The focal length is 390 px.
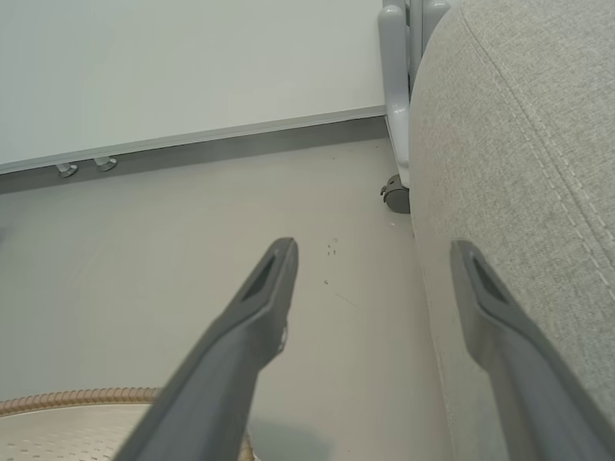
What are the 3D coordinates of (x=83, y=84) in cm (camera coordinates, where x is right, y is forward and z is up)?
(-36.0, 65.6, 23.6)

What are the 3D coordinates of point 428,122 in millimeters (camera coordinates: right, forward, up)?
(90, 274, 80)

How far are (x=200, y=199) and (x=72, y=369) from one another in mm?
316

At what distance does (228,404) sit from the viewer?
7.0cm

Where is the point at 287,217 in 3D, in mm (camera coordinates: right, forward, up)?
(-31, 632, 20)

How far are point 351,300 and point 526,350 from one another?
17.38 inches

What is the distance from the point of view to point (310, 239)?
590 mm

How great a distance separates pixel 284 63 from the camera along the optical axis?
61.3 centimetres

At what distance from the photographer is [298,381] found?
0.45 meters

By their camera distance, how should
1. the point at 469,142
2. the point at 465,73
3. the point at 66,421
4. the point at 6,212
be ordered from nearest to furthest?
1. the point at 469,142
2. the point at 465,73
3. the point at 66,421
4. the point at 6,212

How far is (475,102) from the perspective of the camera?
21.4cm

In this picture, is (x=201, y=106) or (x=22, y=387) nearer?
(x=22, y=387)

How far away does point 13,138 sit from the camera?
73.5 cm

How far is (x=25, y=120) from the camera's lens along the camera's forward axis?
0.71 m

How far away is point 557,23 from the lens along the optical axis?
19.4 cm

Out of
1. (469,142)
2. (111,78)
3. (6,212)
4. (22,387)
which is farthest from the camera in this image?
(6,212)

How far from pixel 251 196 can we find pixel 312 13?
1.014 ft

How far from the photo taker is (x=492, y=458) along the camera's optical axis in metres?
0.16

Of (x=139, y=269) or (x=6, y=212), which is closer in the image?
(x=139, y=269)

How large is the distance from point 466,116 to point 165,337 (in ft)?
1.55

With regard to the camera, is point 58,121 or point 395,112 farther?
point 58,121

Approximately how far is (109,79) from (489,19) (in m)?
0.61

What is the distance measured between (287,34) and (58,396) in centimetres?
52.4
